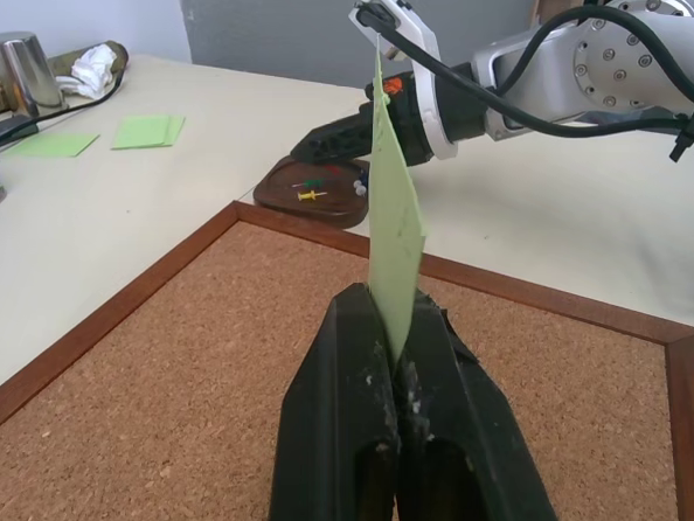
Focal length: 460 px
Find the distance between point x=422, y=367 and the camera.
6.6 cm

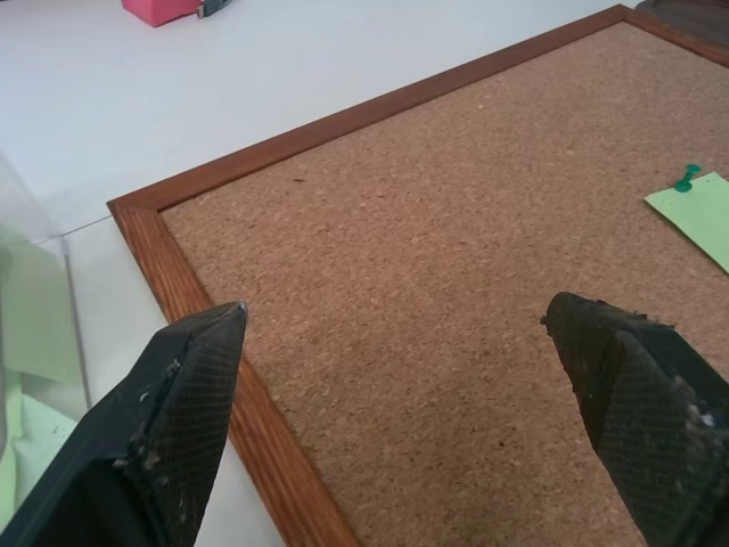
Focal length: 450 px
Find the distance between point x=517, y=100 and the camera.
27.2 cm

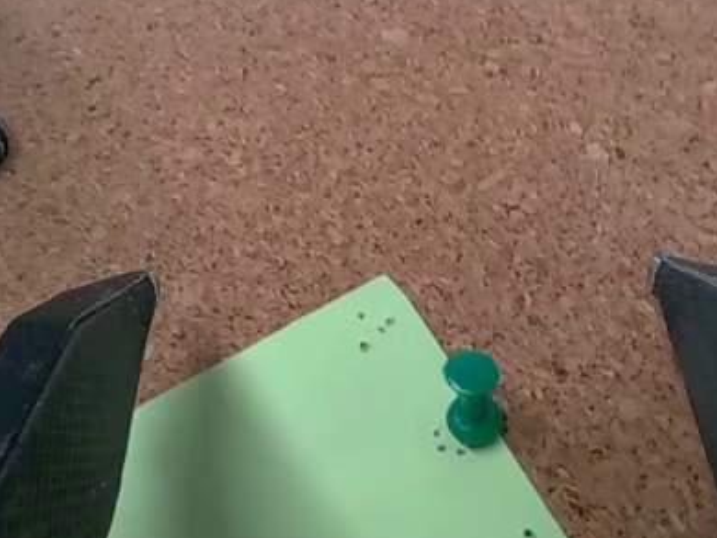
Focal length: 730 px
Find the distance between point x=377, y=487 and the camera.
10.1 cm

